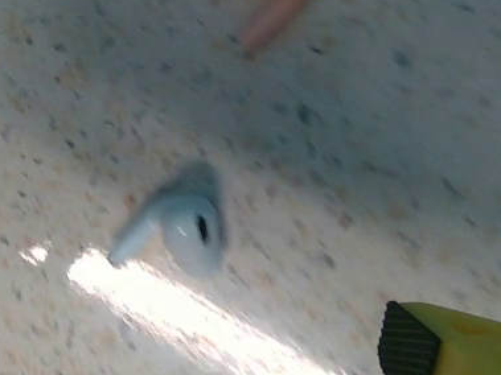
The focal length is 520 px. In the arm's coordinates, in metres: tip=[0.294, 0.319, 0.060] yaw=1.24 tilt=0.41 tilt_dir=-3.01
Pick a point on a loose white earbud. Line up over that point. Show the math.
Loose white earbud: pixel (183, 223)
Going straight down, the gripper lands at: (213, 258)
Offset right in the picture ≈ -0.006 m
Offset up in the picture ≈ 0.011 m
Picture right, in the arm's axes = (cos(yaw), sin(yaw)) = (cos(1.24), sin(1.24)) = (0.325, 0.946)
Picture up, in the arm's axes = (-sin(yaw), cos(yaw)) = (-0.946, 0.325)
Move = offset right · picture right + offset up · picture up = -0.006 · (0.325, 0.946) + 0.011 · (-0.946, 0.325) = (-0.012, -0.002) m
Goal = tip + move = (0.294, 0.319) + (-0.012, -0.002) = (0.282, 0.317) m
Distance to move = √((-0.012)² + (-0.002)²) = 0.012 m
Lined up before moving (within 0.02 m)? 0.012 < 0.02, so yes
